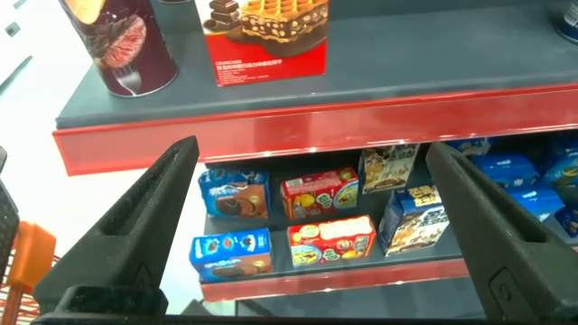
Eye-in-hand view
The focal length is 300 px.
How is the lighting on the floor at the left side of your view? It is very bright and looks washed out.
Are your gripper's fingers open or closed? Open
Tell me how far into the scene point (537, 138) sits, measured from the camera. 55.4 cm.
Which object has the greater depth, point (512, 264) or point (152, 109)? Point (152, 109).
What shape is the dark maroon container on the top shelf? Cylindrical
